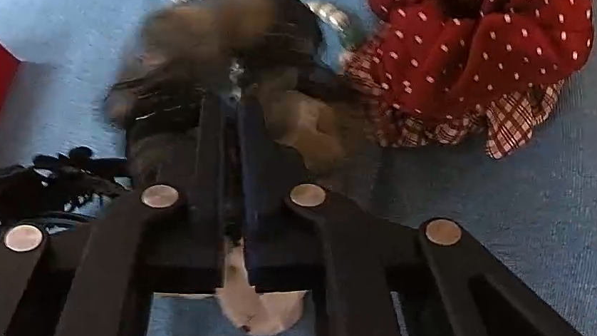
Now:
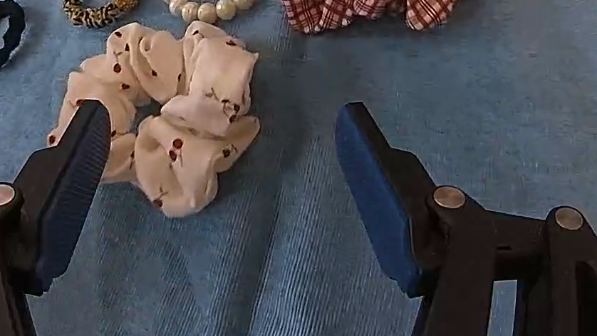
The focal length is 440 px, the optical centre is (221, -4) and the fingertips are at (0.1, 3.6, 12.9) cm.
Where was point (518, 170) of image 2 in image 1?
[574, 292]
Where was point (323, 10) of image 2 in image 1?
[403, 130]
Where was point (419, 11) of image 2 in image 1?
[500, 140]
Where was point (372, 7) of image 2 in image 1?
[455, 136]
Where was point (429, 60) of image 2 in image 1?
[505, 182]
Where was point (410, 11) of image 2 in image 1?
[491, 141]
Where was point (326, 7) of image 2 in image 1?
[406, 128]
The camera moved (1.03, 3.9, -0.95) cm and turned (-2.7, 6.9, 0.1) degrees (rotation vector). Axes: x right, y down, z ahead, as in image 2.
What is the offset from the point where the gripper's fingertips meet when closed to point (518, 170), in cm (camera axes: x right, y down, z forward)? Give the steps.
Match in image 1: (574, 292)
Lens distortion: too large to triangulate
Estimated depth ≈ 11.5 cm
Right of the camera ≈ 10.1 cm
Down from the camera ≈ 5.9 cm
Offset = (right, down, depth) - fingertips = (10.1, 5.9, 11.5) - (0.1, 3.6, 12.9) = (10.0, 2.3, -1.4) cm
Would the fingertips close on that exact spot? no
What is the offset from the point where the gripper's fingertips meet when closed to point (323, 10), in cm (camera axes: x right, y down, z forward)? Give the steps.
Match in image 1: (403, 130)
Lens distortion: too large to triangulate
Estimated depth ≈ 17.4 cm
Right of the camera = (x - centre x) × depth / focal length = (323 - 221) × 17.4 / 440 = 4.0 cm
Down from the camera = (y - centre y) × depth / focal length = (10 - (-4)) × 17.4 / 440 = 0.6 cm
Offset = (right, down, depth) - fingertips = (4.0, 0.6, 17.4) - (0.1, 3.6, 12.9) = (3.9, -3.0, 4.5) cm
Would the fingertips close on that exact spot? no
